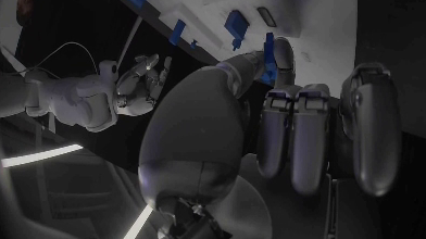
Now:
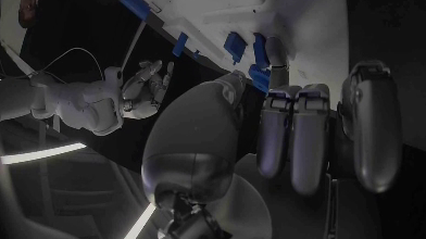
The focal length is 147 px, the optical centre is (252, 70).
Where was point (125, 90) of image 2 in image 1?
[120, 85]
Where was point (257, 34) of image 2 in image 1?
[260, 9]
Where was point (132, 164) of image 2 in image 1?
[127, 163]
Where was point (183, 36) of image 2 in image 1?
[180, 23]
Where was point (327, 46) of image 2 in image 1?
[335, 20]
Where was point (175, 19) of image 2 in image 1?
[172, 6]
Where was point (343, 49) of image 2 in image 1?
[353, 22]
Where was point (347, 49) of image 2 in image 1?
[356, 22]
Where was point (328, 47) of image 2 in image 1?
[337, 21]
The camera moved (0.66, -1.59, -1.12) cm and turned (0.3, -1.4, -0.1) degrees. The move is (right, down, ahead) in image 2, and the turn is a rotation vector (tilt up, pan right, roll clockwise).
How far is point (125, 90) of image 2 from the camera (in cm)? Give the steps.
Same point in image 1: (120, 85)
Lens distortion: too large to triangulate
Estimated depth ≈ 30.1 cm
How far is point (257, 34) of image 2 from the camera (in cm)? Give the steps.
Same point in image 1: (260, 9)
Lens distortion: too large to triangulate
Estimated depth ≈ 13.9 cm
